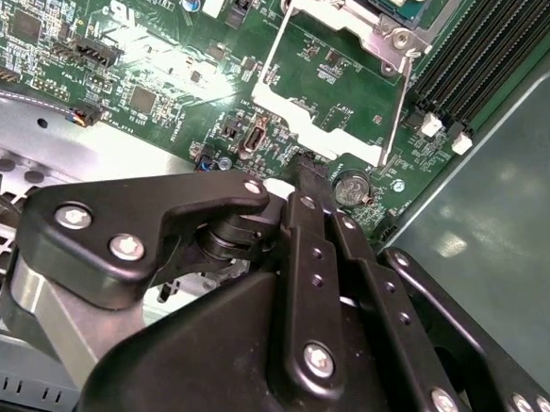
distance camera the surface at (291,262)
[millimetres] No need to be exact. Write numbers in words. Eighty-seven millimetres.
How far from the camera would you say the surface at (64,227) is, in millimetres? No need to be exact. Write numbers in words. Sixty-eight millimetres.
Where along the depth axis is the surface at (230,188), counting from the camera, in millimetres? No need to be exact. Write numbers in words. One hundred eight millimetres.
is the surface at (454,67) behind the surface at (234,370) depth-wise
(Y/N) Y.
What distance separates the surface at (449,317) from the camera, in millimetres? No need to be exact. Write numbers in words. One hundred three millimetres.
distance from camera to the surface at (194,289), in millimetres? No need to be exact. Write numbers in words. One hundred fifty-five millimetres.
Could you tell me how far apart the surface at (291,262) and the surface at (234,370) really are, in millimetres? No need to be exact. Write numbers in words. Thirty millimetres.
